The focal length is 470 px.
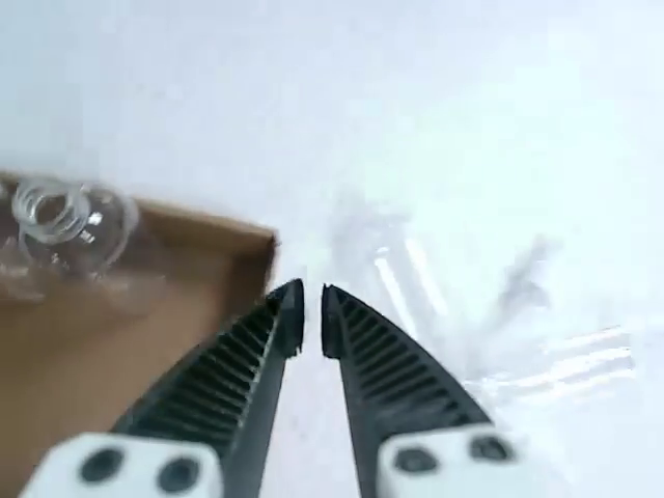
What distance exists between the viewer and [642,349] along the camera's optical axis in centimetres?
30.6

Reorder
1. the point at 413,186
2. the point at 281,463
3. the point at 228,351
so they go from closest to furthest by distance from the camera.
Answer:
the point at 228,351
the point at 281,463
the point at 413,186

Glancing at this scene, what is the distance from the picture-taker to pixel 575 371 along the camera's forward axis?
0.295 metres

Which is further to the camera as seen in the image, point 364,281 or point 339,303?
point 364,281

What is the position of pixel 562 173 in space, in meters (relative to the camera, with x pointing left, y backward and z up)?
(-0.163, -0.346, 0.056)

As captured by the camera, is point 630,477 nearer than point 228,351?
No

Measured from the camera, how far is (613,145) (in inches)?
14.15

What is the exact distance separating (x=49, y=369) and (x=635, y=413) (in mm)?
348

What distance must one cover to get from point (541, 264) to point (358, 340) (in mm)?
242

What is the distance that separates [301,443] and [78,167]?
221mm

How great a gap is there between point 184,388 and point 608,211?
1.098 feet

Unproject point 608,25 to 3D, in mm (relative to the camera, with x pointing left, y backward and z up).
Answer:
(-232, -407, 195)

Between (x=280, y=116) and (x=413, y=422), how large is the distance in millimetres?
276

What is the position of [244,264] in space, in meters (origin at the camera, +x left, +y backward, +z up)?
(0.062, -0.294, -0.009)

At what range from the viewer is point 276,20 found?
0.362m

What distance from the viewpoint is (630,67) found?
1.285 feet

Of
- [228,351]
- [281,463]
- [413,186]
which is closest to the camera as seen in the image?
[228,351]

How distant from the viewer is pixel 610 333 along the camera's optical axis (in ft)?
1.006

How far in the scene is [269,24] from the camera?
14.15 inches

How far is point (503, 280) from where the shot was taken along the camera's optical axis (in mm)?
310

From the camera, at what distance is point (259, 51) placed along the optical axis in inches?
13.69

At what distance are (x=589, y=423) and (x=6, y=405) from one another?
1.093 ft
